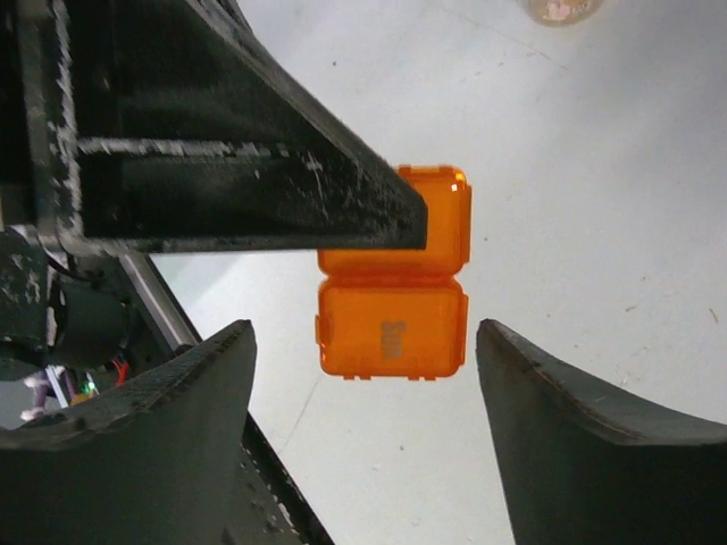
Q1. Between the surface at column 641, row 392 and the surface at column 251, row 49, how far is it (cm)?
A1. approximately 24.5 centimetres

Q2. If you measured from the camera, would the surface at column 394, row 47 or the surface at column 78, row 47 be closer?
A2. the surface at column 78, row 47

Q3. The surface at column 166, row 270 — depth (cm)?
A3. approximately 40.5 centimetres

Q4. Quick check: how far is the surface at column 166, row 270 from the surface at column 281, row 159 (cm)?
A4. approximately 32.4 centimetres

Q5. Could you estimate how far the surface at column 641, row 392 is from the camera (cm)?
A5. approximately 24.8 centimetres

